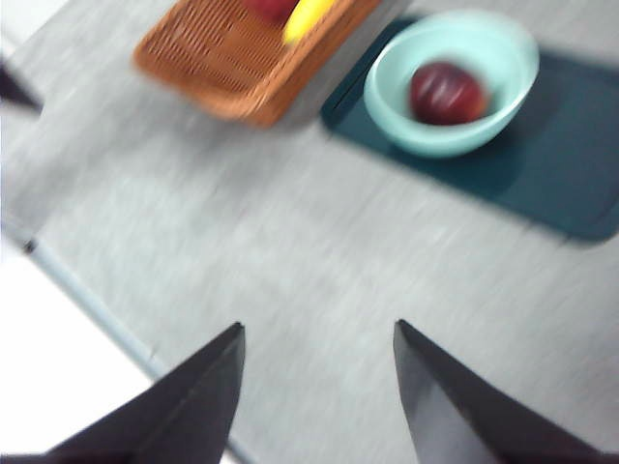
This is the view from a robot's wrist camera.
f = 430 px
1. A person stands opposite the camera, facing it. Is 'reach right from the plum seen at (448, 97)' the right advice for getting the yellow banana?
[1] no [2] yes
2
2. Would moving the plum rightward in the camera view bring it horizontally closer to the yellow banana?
[1] yes [2] no
2
3. Would a small pan to the right move the bowl seen at (485, 43) closer to the edge of the picture?
[1] yes [2] no
2
4. Would the horizontal pixel coordinate of the centre be larger than that of the dark tray seen at (548, 169)?
[1] yes [2] no
2
